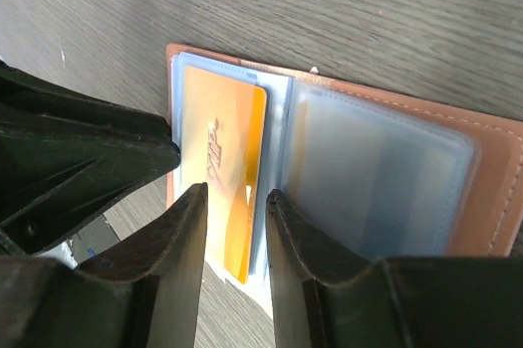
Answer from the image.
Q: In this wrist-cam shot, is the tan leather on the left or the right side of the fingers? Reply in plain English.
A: I'm going with right.
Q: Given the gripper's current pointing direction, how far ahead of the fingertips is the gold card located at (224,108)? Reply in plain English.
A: Roughly 1.3 inches.
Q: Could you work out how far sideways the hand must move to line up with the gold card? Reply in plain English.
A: From here, 0.2 inches to the left.
